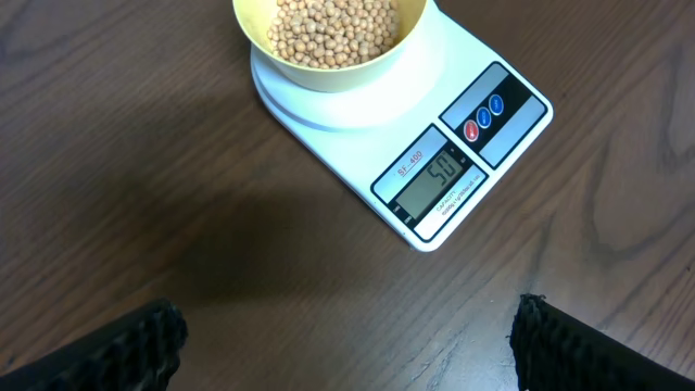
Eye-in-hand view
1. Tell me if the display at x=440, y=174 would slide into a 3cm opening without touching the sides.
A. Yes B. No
A. Yes
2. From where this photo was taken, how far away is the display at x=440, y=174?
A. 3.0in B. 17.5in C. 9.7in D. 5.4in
C. 9.7in
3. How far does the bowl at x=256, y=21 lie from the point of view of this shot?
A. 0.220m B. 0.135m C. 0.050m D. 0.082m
A. 0.220m
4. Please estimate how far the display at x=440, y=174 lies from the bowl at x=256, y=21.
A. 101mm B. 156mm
B. 156mm
